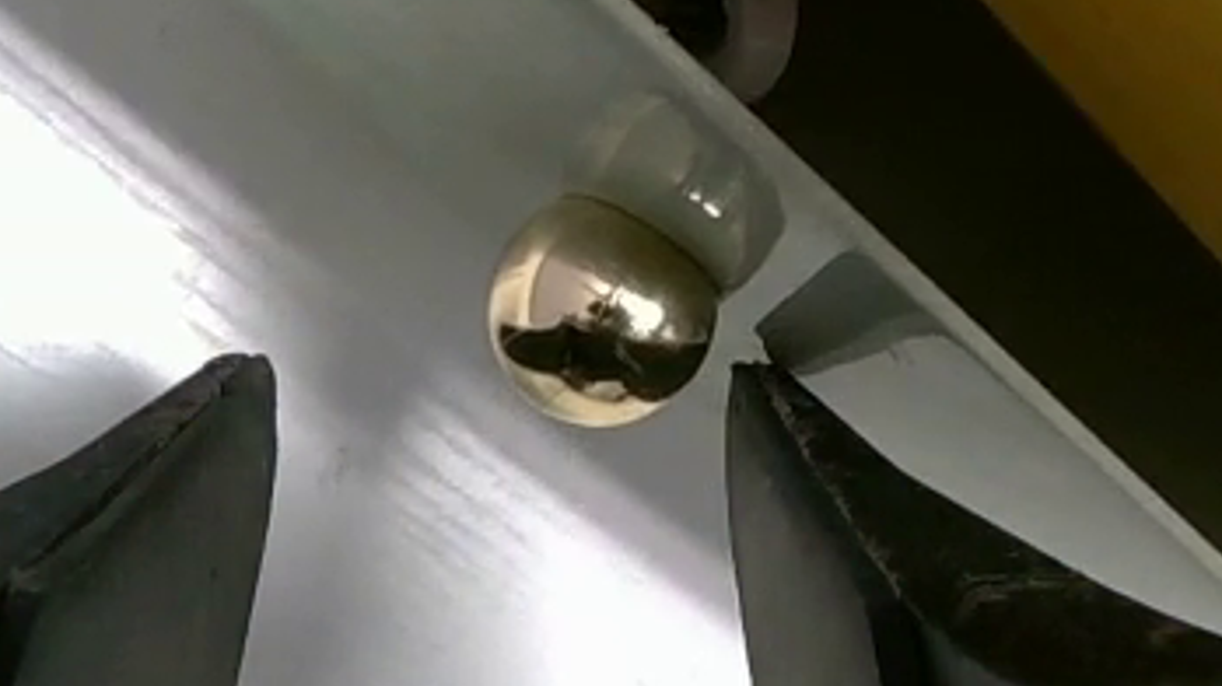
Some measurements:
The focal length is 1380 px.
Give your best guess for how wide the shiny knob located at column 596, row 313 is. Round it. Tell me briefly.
About 0.02m across.
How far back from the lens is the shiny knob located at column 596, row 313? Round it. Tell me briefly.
Depth: 0.12m.
